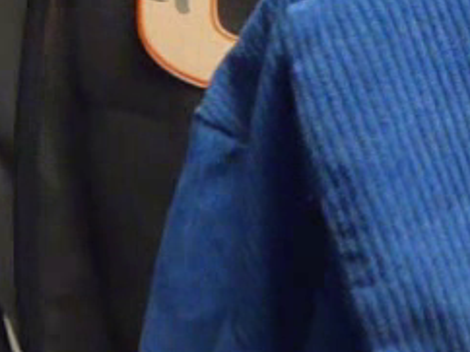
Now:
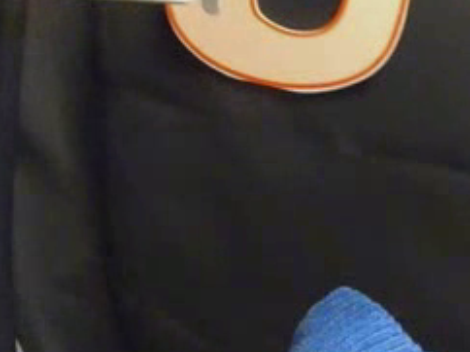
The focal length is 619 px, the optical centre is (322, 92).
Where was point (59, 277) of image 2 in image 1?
[52, 288]
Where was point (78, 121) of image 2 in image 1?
[63, 139]
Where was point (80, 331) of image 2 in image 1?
[75, 341]
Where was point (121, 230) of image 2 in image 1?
[107, 238]
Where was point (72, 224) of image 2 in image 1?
[62, 236]
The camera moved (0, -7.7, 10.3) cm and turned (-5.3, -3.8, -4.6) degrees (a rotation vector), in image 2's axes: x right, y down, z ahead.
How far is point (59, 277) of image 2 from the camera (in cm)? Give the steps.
Same point in image 1: (52, 288)
Lens distortion: too large to triangulate
Estimated depth: about 84.1 cm
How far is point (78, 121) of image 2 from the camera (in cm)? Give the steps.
Same point in image 1: (63, 139)
Lens distortion: too large to triangulate
Estimated depth: about 80.7 cm
